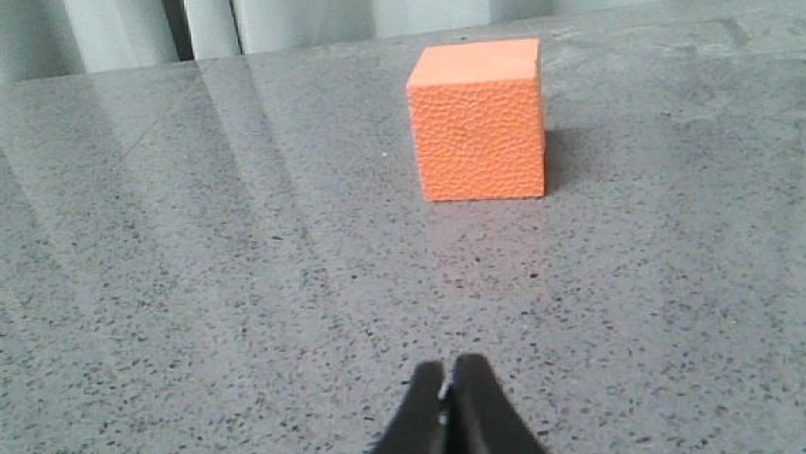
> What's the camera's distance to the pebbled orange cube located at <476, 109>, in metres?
about 0.314 m
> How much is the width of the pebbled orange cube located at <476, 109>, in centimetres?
about 6.0 cm
